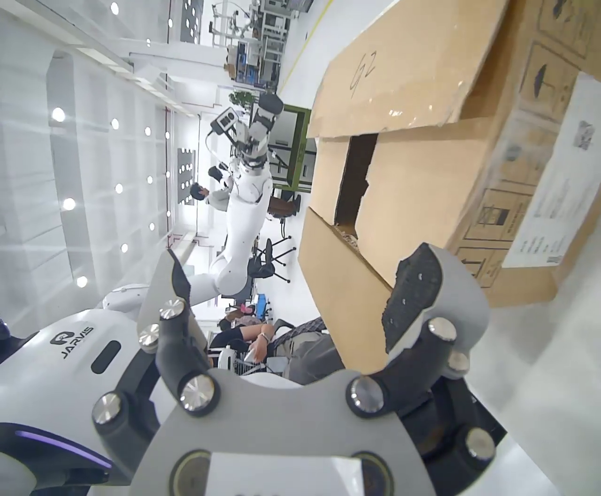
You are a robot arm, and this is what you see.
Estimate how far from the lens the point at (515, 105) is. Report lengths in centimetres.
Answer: 10.3 cm
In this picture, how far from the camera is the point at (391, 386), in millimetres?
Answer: 56 mm
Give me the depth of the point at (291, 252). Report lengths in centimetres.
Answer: 343.9 cm
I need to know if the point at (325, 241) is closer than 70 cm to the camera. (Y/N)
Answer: Y
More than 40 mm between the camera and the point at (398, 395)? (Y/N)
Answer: Y
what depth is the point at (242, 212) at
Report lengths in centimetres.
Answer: 65.6 cm
